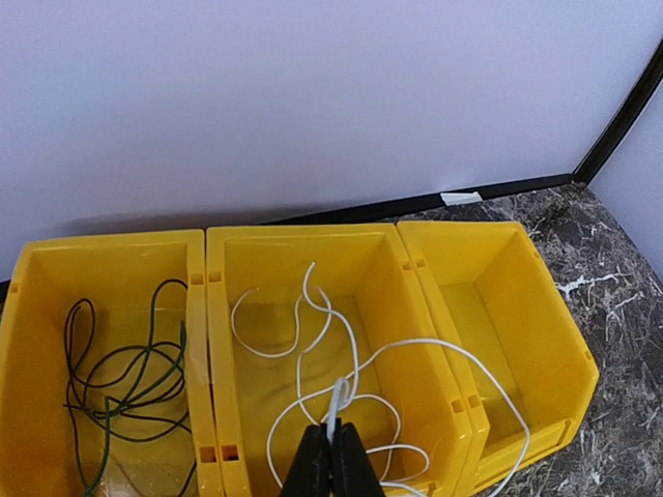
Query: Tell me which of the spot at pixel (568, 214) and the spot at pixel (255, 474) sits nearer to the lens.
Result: the spot at pixel (255, 474)
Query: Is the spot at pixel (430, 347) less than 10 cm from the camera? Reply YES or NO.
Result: NO
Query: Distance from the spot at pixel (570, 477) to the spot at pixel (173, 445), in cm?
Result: about 31.2 cm
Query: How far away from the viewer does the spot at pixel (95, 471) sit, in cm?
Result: about 16.1 cm
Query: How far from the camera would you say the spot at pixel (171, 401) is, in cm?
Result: about 20.3 cm
